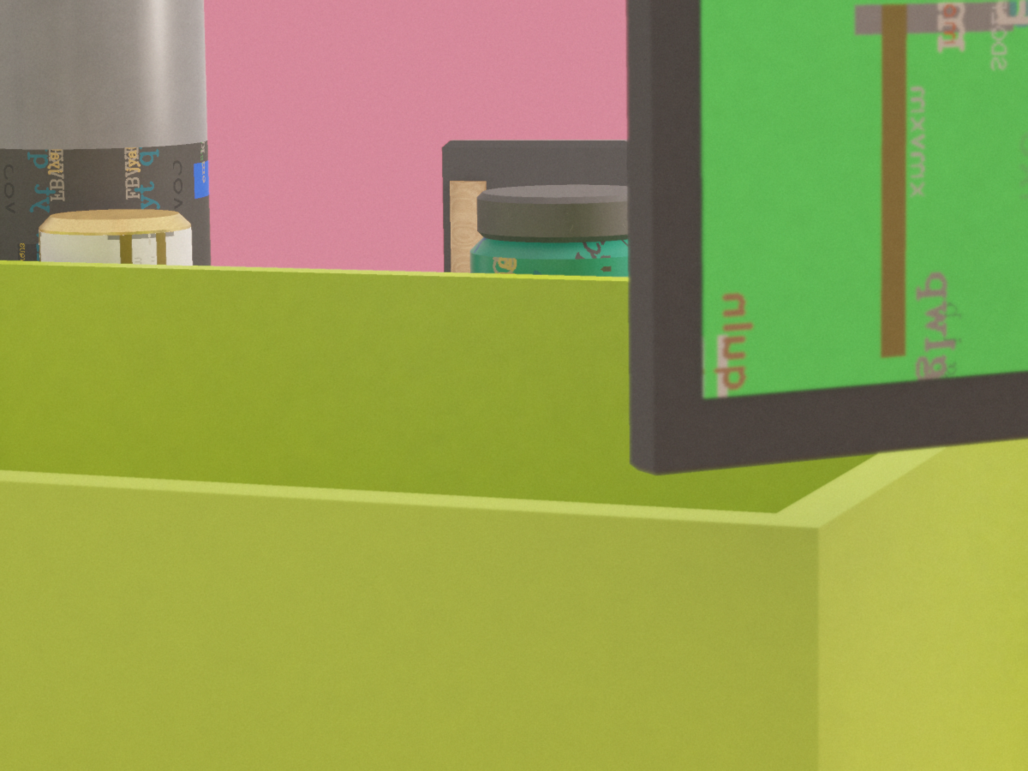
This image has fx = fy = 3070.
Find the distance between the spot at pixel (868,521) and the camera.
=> Looking through the camera, the spot at pixel (868,521) is about 57.7 centimetres away.
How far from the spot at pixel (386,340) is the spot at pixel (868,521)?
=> Between the spot at pixel (868,521) and the spot at pixel (386,340), the distance is 43.9 centimetres.
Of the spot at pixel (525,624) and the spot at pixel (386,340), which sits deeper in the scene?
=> Of the spot at pixel (525,624) and the spot at pixel (386,340), the one with the larger depth is the spot at pixel (386,340).
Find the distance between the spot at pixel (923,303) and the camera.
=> The scene depth at the spot at pixel (923,303) is 50.3 centimetres.
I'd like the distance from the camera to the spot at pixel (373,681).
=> The spot at pixel (373,681) appears at a camera distance of 58.2 centimetres.
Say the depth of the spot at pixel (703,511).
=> Relative to the camera, the spot at pixel (703,511) sits at a depth of 56.3 centimetres.
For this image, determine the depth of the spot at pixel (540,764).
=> In camera coordinates, the spot at pixel (540,764) has a depth of 57.1 centimetres.
